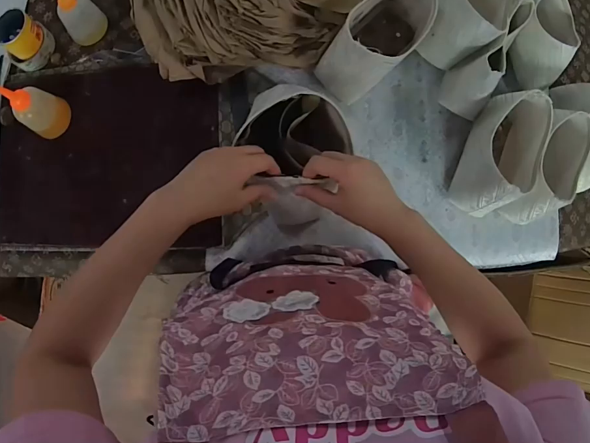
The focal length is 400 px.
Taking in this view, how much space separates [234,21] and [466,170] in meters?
0.414

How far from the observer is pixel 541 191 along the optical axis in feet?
1.685

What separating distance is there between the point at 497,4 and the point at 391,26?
0.656ft

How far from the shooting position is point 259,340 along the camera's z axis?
0.868 feet

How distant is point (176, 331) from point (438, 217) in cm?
49.6

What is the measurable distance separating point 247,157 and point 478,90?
1.182 feet

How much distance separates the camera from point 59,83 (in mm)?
547

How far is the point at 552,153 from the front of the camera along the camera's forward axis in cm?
59.9

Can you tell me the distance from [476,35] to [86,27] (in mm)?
603

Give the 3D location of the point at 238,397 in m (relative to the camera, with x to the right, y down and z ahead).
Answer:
(-0.031, 0.105, 0.221)

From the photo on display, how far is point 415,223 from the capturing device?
43.2 centimetres

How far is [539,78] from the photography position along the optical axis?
0.595 meters

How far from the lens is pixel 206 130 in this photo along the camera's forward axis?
59.0 centimetres

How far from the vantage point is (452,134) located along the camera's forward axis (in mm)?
646

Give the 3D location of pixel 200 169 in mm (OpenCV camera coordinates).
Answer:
(-100, -55, 417)

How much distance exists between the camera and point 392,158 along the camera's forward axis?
638mm

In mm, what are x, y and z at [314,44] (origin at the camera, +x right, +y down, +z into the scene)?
(35, -269, 574)
